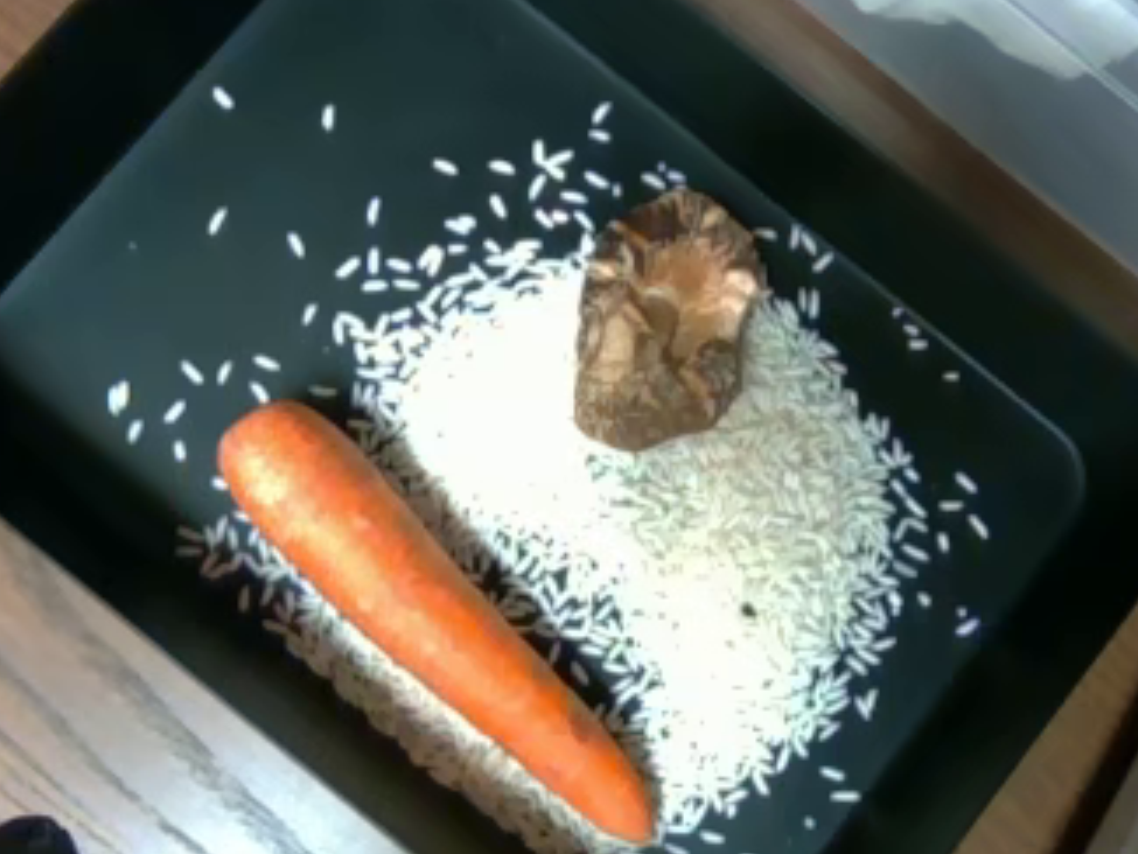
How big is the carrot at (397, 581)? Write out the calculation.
Physical size ~ 13.5 cm
Endpoints: (242, 419), (646, 841)
Size in the image = sqrt((646 - 242)**2 + (841 - 419)**2) = 584 px
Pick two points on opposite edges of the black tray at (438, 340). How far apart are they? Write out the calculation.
Physical size ~ 27.2 cm
Endpoints: (52, 32), (996, 786)
Size in the image = sqrt((996 - 52)**2 + (786 - 32)**2) = 1208 px
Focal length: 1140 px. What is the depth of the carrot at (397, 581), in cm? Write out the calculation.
Depth = focal length * physical size / size in the image = 1140 * 13.5 / 584 = 26.4 cm
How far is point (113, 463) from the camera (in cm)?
28.1
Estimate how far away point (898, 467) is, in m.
0.290
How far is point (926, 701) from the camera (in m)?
0.286
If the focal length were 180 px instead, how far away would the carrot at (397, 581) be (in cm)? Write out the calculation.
Depth = focal length * physical size / size in the image = 180 * 13.5 / 584 = 4.2 cm
